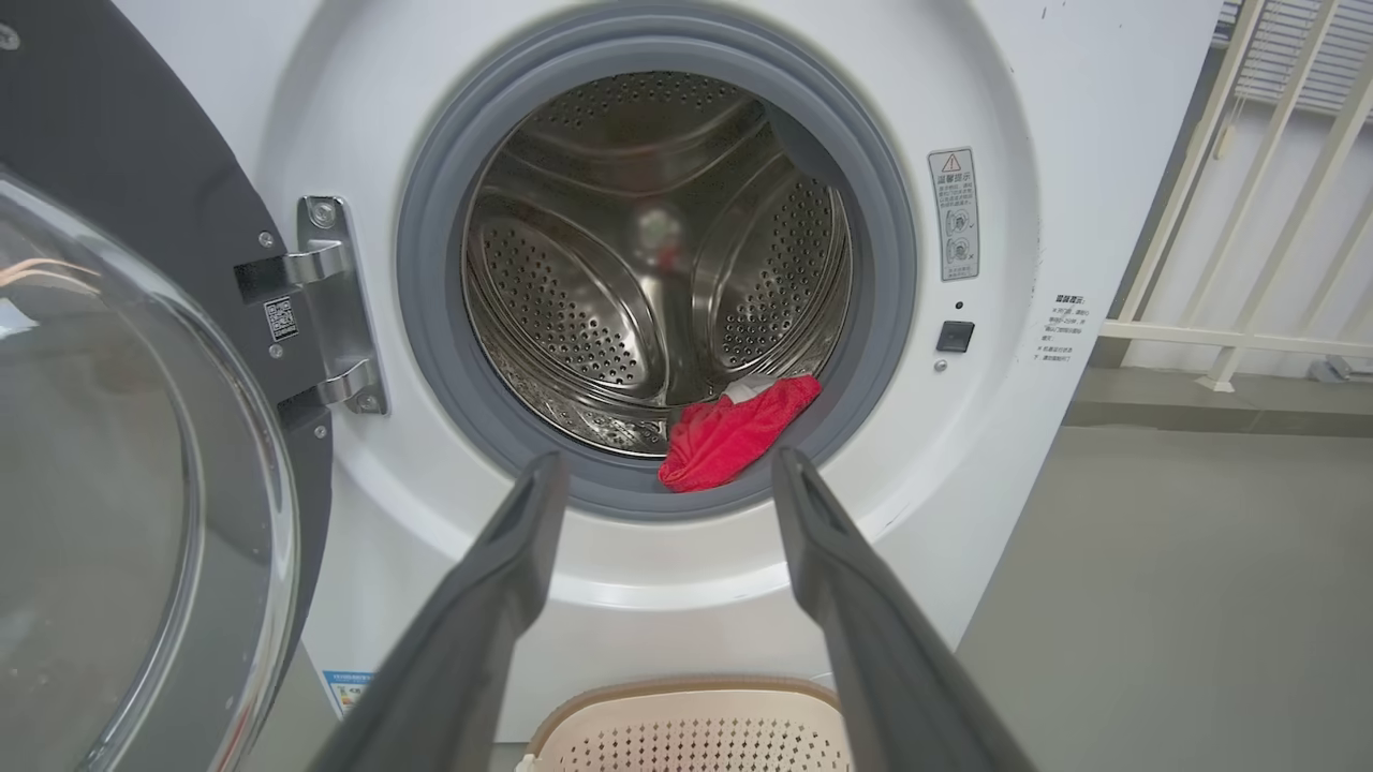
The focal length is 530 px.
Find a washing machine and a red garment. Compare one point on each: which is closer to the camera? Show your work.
Washing machine: pixel (1009, 108), depth ~ 29.3 cm
Red garment: pixel (736, 434), depth ~ 43.9 cm
Depths: 29.3 < 43.9
Closer: washing machine
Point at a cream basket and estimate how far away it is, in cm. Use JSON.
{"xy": [687, 728], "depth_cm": 49.6}
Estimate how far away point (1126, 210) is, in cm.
31.7
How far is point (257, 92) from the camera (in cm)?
25.9
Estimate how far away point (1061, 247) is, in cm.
32.5
